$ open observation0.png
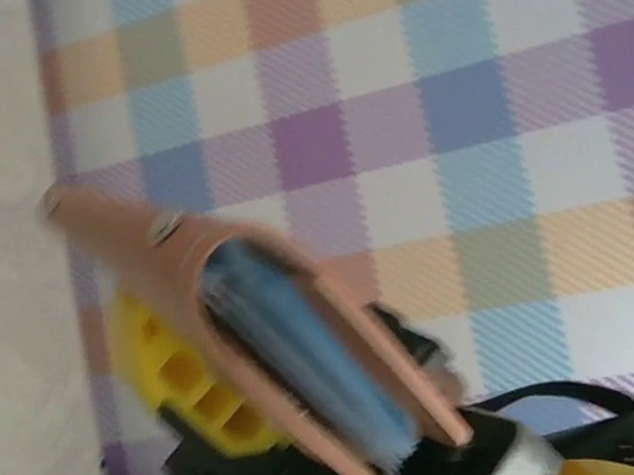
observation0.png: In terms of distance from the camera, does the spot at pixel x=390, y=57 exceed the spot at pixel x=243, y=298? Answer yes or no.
Yes
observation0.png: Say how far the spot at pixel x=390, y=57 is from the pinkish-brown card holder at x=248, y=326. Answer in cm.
About 71.8 cm
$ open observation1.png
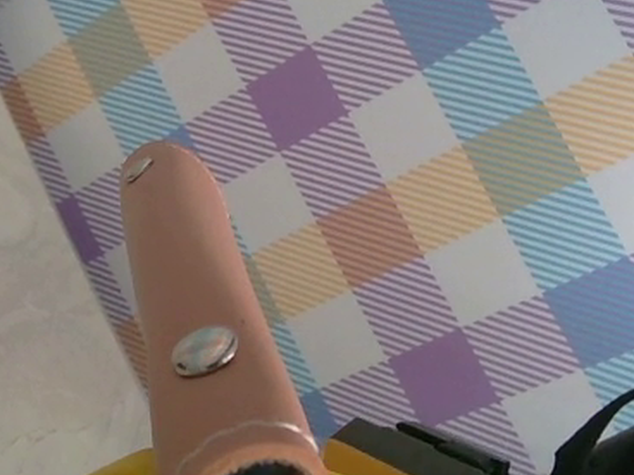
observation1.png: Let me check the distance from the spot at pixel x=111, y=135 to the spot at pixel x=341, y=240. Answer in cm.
About 31.8 cm
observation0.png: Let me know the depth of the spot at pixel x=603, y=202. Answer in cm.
About 74.0 cm
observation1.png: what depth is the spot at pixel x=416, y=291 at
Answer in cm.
About 76.4 cm
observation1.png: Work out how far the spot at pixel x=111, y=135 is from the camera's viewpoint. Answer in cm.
About 82.7 cm
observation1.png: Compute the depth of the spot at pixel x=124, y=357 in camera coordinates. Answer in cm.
About 75.3 cm
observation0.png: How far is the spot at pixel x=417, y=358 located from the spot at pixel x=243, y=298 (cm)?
About 11.3 cm
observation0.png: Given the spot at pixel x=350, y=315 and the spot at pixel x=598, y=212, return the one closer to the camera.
The spot at pixel x=350, y=315
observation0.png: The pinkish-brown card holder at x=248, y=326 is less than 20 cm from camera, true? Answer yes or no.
Yes
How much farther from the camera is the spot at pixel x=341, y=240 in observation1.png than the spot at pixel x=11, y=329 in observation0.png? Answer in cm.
13.7 cm
